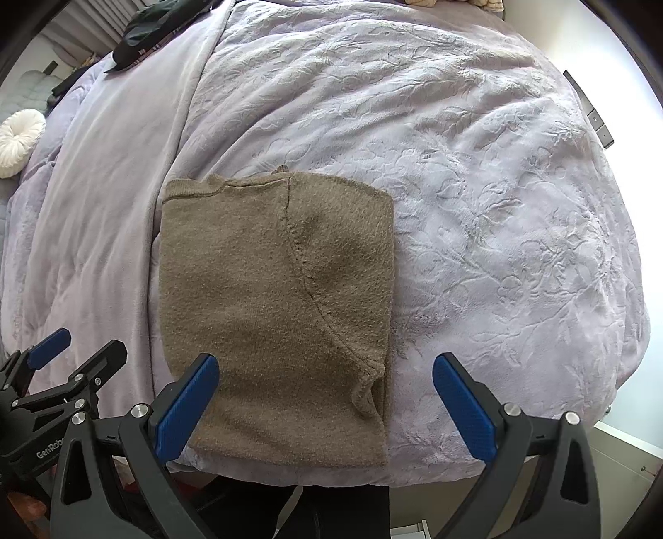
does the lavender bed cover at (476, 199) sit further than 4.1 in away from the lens yes
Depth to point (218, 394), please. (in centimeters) approximately 18.9 cm
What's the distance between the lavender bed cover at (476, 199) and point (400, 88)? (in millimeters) approximately 166 mm
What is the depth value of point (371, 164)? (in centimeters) approximately 23.8 cm
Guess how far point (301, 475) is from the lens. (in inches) approximately 7.5 in
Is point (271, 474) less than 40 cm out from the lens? yes
